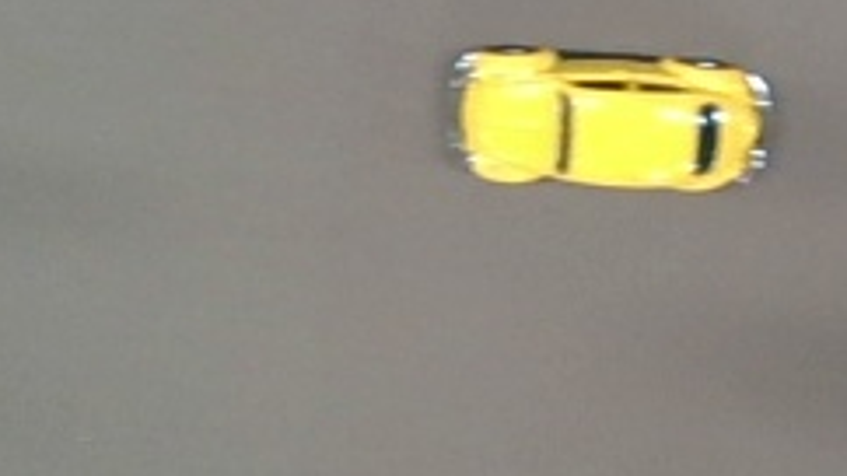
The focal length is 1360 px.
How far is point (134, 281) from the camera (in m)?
0.517
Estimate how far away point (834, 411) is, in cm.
53.1
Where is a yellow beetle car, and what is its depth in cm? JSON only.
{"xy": [544, 113], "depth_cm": 46.9}
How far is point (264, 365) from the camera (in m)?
0.527
